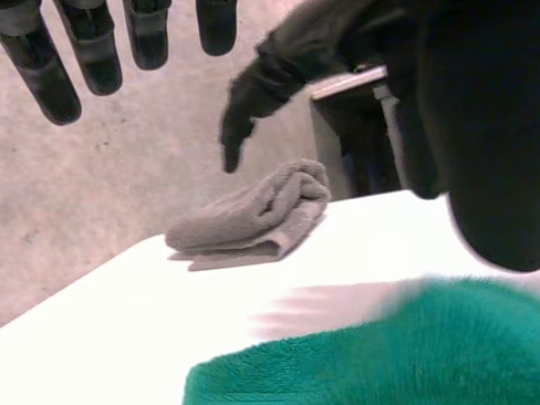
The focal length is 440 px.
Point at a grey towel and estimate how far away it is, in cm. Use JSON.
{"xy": [257, 224], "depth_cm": 50.9}
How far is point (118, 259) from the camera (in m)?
0.811
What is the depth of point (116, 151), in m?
0.888
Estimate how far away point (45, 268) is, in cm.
73.5
